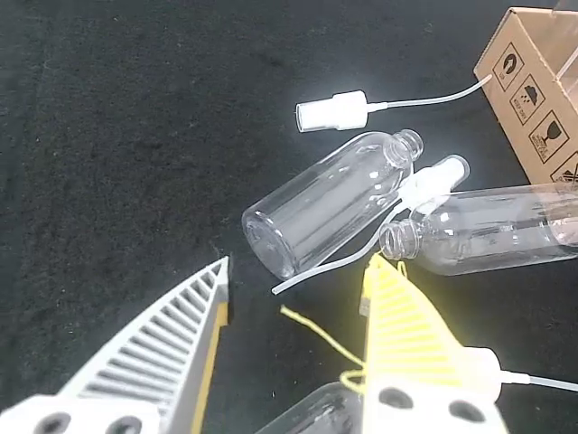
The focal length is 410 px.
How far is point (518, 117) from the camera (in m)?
0.274
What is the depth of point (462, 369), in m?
0.086
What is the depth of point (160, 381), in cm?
8.5
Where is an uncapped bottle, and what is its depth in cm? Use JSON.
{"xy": [330, 203], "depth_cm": 19.4}
